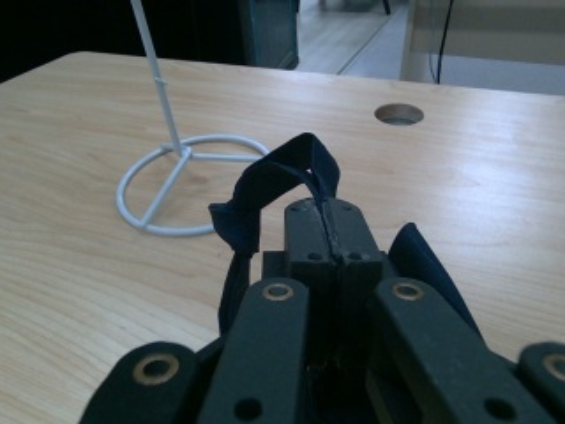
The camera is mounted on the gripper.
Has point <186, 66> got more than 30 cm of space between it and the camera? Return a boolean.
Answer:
True
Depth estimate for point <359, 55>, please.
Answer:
Approx. 222.8 cm
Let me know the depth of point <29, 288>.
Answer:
Approx. 25.3 cm
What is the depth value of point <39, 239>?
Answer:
Approx. 28.9 cm
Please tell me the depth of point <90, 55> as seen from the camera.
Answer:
Approx. 61.5 cm
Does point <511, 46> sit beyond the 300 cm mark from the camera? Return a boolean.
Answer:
False
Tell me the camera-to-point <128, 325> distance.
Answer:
Approx. 22.5 cm
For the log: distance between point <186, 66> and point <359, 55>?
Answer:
Approx. 191.7 cm
